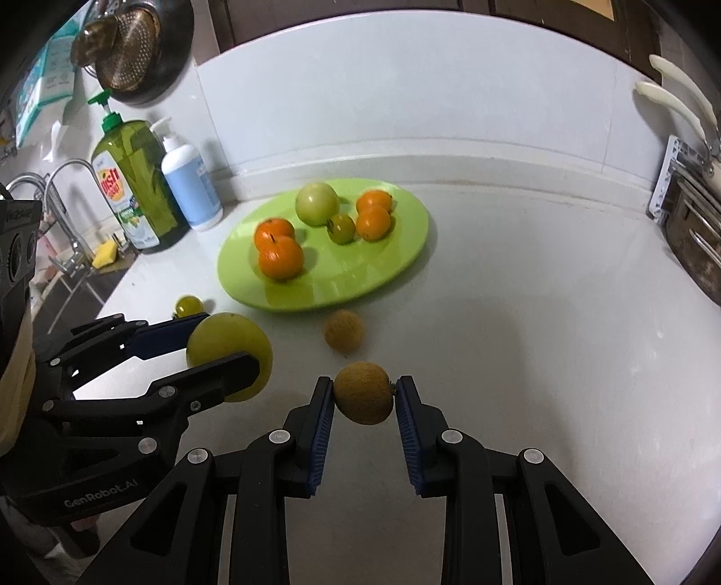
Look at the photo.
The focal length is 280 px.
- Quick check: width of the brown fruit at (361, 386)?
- 24 mm
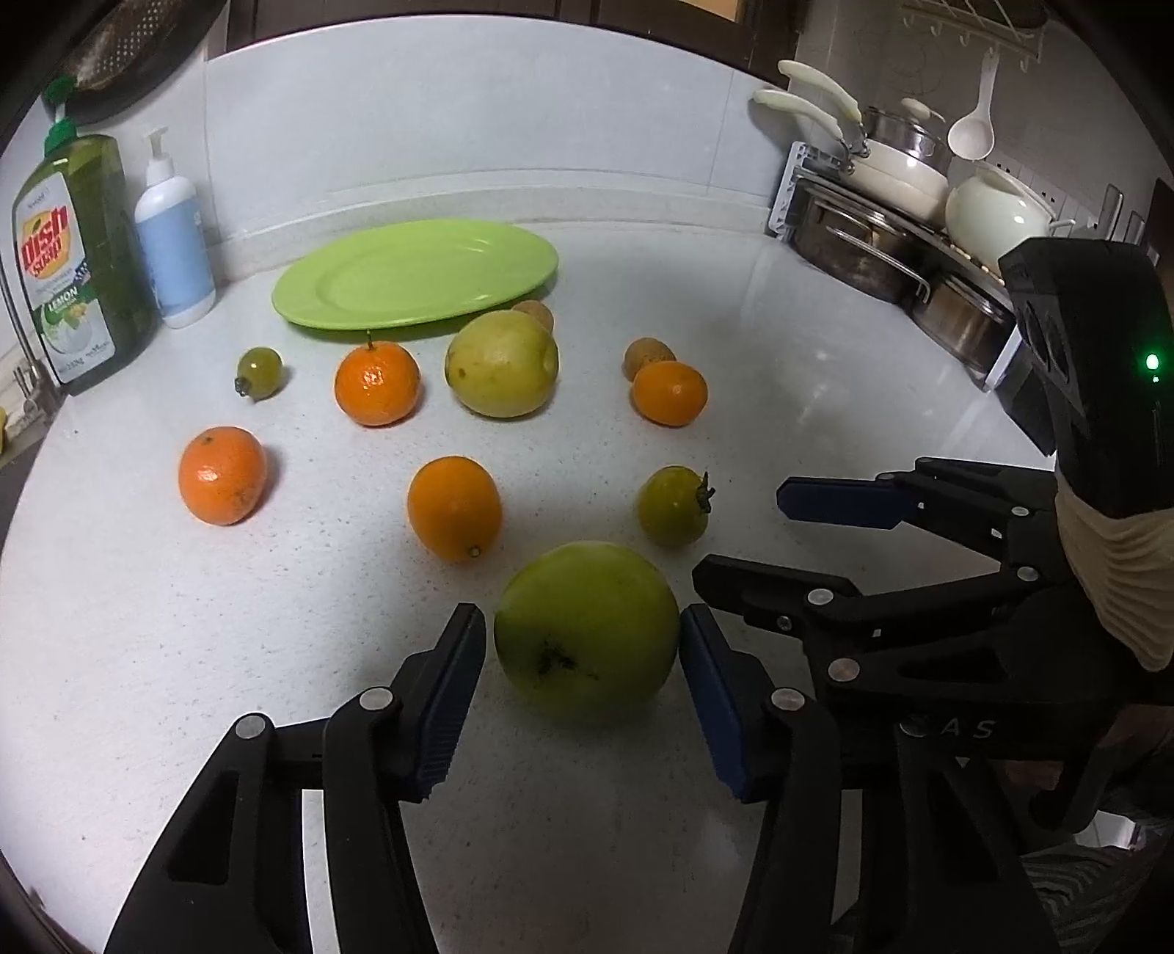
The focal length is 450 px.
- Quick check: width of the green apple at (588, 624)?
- 46 mm
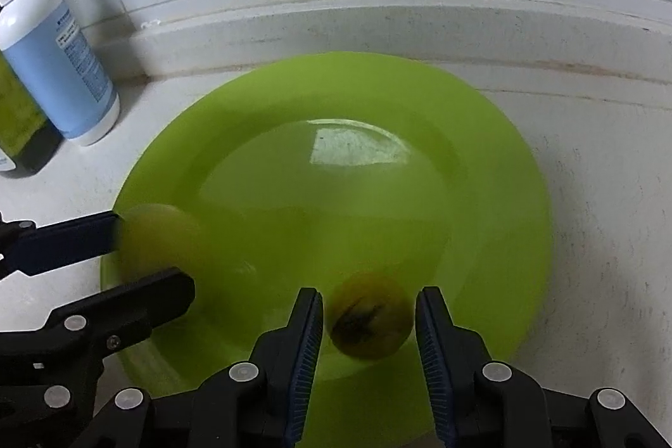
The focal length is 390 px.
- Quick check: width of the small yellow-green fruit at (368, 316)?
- 25 mm
